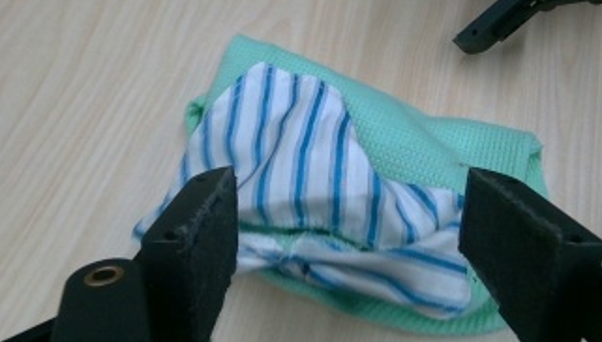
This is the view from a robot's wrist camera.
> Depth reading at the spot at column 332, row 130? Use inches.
The camera is 6.8 in from the spot at column 332, row 130.
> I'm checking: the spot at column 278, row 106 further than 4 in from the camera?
yes
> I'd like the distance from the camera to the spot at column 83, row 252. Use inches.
About 7.5 in from the camera.
